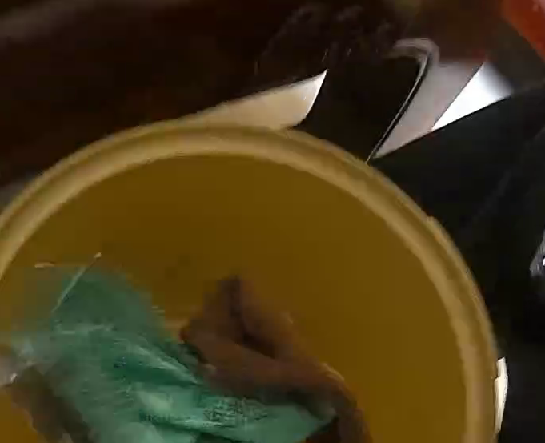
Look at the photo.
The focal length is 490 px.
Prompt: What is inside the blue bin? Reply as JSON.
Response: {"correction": "The bin is yellow, not blue", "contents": ["crumpled green material", "crumpled brown item"]}

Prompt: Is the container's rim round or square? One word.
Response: Round

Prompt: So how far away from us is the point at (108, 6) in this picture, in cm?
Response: 21.1

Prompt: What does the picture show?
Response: A blurry view into a round yellow bin holding crumpled green and brown items, with dark surroundings.

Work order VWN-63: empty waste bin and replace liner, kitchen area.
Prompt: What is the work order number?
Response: It's VWN-63.

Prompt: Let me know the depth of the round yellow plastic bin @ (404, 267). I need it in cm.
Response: 29.9

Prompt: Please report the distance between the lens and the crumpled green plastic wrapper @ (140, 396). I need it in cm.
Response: 9.9

